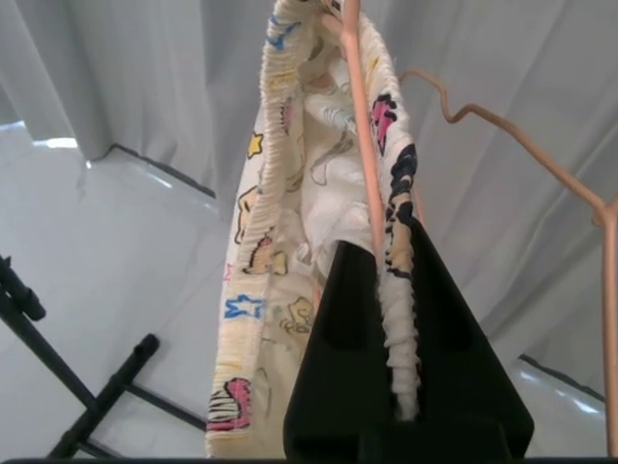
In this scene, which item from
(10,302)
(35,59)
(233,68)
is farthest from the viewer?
(35,59)

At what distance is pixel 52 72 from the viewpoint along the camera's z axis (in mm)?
1216

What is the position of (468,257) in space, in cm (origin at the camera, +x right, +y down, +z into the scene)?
(41.1, 6.5, 104.5)

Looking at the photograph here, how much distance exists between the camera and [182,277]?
1234mm

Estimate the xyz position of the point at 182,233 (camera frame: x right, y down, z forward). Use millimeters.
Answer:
(-388, 6, 1324)

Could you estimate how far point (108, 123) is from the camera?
1.423 metres

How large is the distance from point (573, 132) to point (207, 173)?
3.370ft

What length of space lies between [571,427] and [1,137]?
6.482 ft

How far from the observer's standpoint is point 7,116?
1.481 m

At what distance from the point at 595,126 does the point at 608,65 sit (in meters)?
0.112

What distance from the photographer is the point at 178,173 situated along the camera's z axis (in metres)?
1.441

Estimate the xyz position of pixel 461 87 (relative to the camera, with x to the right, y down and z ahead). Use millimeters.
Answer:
(300, -285, 796)

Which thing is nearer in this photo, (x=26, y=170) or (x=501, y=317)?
(x=501, y=317)

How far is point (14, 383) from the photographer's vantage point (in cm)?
102.4

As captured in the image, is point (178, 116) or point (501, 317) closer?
point (501, 317)

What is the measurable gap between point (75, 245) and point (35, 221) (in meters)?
0.153

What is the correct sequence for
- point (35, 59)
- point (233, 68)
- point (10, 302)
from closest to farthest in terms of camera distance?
point (10, 302) < point (233, 68) < point (35, 59)

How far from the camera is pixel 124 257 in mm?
1257

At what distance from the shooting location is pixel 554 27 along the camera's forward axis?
2.128 feet

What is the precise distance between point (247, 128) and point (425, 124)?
0.485m

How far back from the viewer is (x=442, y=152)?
0.917 m

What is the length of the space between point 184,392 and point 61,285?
18.30 inches

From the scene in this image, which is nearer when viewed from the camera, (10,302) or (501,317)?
(10,302)
